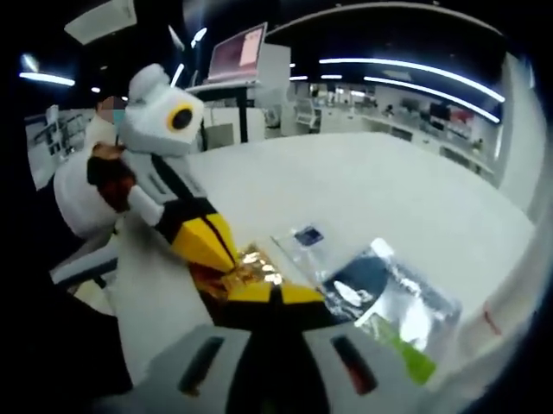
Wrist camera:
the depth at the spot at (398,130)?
Looks like 2.07 metres.
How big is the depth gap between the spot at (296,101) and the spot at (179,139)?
2.91 metres more distance.
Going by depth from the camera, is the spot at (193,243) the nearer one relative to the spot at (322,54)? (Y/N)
Y.
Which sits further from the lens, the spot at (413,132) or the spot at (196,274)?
the spot at (413,132)
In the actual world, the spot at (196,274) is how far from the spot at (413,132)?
Just about 2.60 metres.
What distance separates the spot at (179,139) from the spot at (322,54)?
5.59 metres
